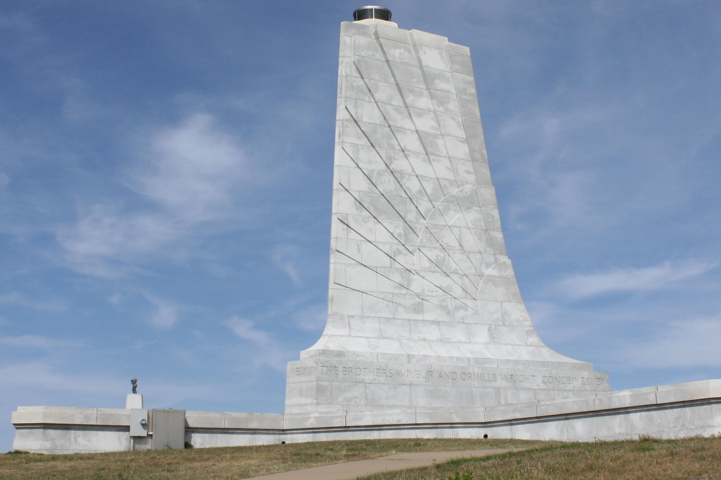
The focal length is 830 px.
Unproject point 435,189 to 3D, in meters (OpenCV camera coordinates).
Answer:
(2.67, -1.78, 28.90)

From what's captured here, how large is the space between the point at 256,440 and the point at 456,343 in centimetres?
754

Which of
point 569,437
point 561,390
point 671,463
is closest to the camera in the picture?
point 671,463

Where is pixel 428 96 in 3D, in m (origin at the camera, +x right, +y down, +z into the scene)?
(2.51, -5.27, 30.07)

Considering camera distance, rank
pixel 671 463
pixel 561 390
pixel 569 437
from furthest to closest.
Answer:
pixel 561 390, pixel 569 437, pixel 671 463

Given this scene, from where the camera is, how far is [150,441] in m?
21.0

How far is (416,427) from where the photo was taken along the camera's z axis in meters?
22.8

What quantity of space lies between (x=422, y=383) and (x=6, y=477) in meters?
13.1

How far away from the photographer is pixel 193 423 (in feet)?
71.7

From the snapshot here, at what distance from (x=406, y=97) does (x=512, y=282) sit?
25.1 feet

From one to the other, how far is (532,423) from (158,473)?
9787 mm

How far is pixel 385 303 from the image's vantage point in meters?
26.6

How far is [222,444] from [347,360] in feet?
14.4

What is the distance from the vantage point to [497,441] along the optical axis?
59.3 ft

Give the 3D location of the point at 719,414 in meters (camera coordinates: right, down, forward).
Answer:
(7.22, 3.50, 16.44)

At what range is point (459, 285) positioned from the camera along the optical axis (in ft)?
91.6

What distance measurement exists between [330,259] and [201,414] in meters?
6.86

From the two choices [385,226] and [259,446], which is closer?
[259,446]

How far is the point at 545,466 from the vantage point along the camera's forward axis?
11118mm

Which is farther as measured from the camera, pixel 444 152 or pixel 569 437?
pixel 444 152

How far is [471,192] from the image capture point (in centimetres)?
2946

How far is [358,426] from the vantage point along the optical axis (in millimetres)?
22625

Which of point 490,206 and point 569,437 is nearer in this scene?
point 569,437
